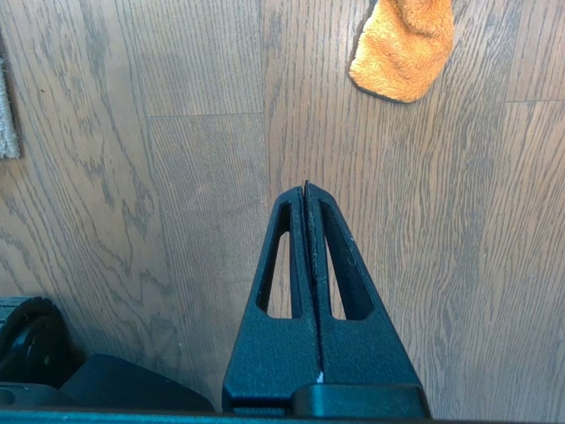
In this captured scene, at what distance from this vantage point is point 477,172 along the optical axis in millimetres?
429

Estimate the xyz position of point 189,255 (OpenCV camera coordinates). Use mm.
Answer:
(-116, 53, 459)

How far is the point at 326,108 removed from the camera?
0.40 m

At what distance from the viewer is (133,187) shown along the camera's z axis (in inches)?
16.83

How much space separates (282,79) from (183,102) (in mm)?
107

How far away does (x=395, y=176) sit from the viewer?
428 millimetres

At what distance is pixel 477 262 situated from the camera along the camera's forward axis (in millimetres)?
471

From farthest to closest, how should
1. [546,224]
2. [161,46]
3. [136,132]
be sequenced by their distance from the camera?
[546,224]
[136,132]
[161,46]

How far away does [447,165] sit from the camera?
0.42 metres

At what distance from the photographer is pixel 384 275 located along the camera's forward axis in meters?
0.47

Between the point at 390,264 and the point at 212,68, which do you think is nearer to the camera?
the point at 212,68

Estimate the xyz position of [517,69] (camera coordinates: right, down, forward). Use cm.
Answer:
(24.3, -14.8, 39.2)

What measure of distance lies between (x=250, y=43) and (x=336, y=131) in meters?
0.13

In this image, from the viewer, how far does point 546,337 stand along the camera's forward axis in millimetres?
515

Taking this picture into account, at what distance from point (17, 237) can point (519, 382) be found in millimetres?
708

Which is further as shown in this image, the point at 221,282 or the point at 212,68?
the point at 221,282

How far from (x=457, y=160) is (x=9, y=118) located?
491 millimetres

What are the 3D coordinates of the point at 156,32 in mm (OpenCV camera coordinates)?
(-127, -180, 371)

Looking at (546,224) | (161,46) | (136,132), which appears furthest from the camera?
(546,224)

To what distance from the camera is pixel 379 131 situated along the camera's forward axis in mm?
409

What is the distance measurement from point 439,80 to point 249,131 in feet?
0.68

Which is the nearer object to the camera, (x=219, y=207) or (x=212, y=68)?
(x=212, y=68)

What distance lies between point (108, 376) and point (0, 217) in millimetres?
232
